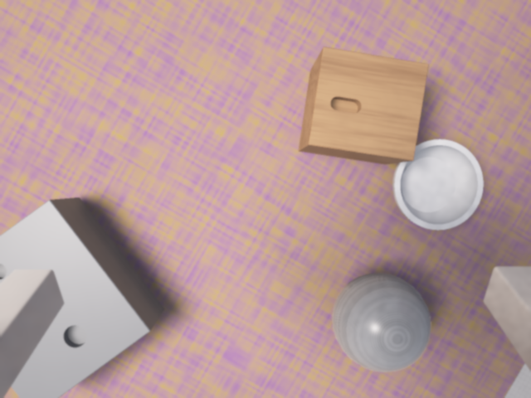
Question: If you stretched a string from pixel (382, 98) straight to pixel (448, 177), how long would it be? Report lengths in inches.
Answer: 4.0 inches

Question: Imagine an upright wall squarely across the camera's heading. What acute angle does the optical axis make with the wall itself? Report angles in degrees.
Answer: 3°

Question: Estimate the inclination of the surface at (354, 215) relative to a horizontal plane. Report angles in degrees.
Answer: 0°

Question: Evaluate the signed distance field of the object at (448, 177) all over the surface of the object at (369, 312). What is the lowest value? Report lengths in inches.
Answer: 1.6 inches

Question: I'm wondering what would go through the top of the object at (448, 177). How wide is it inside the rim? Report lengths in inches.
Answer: 2.3 inches

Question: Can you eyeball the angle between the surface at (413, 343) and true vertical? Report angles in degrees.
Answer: 68°

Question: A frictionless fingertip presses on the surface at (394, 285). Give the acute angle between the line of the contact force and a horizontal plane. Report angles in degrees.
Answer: 26°

